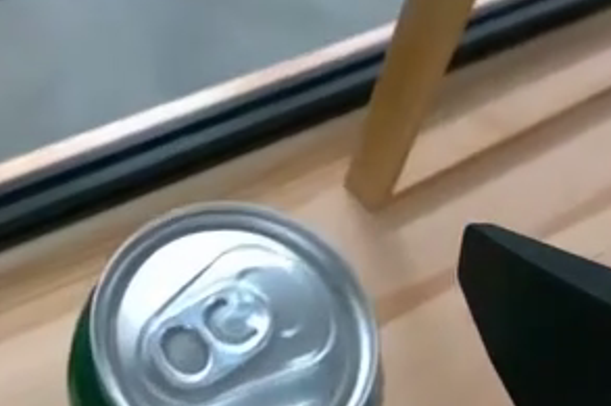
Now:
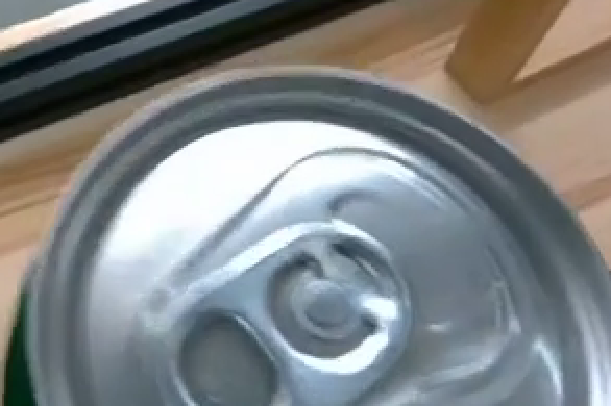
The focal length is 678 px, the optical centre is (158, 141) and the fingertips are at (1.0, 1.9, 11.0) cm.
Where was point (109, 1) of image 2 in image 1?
[92, 140]
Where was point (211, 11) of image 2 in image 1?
[174, 142]
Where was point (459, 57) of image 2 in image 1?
[352, 176]
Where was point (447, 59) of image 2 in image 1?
[345, 177]
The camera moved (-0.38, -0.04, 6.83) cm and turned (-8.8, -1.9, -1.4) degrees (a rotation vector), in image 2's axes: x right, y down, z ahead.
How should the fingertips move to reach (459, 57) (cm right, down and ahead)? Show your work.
Match in image 1: (352, 176)
Lens distortion: small
Corrected for the turn = (352, 176) rotated by (8.8, 1.9, 1.4) degrees = (378, 77)
Shift in x = 378 - 459 = -81 px
Pixels from centre = 378 - 158 = 220 px
Depth = (focal length · move right - pixels from centre · move ahead) / shift = (678 · (-0.38) - 220 · 6.83) / (-81) = (-257.64 - 1502.6) / (-81) = -1760.24 / (-81) = 21.7 cm
Right of the camera = (x - centre x) · depth / focal length = (459 - 158) · 21.7 / 678 = 9.6 cm
Down from the camera = (y - centre y) · depth / focal length = (57 - 141) · 21.7 / 678 = -2.7 cm
From the fingertips = (right, down, depth) - fingertips = (9.6, -2.7, 21.7) - (1.0, 1.9, 11.0) = (8.6, -4.6, 10.7) cm
Would the fingertips close on that exact spot? no
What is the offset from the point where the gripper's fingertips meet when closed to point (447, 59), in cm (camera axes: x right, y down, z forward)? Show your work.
Match in image 1: (345, 177)
Lens distortion: small
Corrected for the turn = (345, 177) rotated by (8.8, 1.9, 1.4) degrees = (370, 77)
Shift in x = 370 - 447 = -77 px
Pixels from centre = 370 - 158 = 212 px
Depth = (focal length · move right - pixels from centre · move ahead) / shift = (678 · (-0.38) - 212 · 6.83) / (-77) = (-257.64 - 1447.96) / (-77) = -1705.6 / (-77) = 22.2 cm
Right of the camera = (x - centre x) · depth / focal length = (447 - 158) · 22.2 / 678 = 9.5 cm
Down from the camera = (y - centre y) · depth / focal length = (59 - 141) · 22.2 / 678 = -2.7 cm
From the fingertips = (right, down, depth) - fingertips = (9.5, -2.7, 22.2) - (1.0, 1.9, 11.0) = (8.5, -4.6, 11.2) cm
Would the fingertips close on that exact spot? no
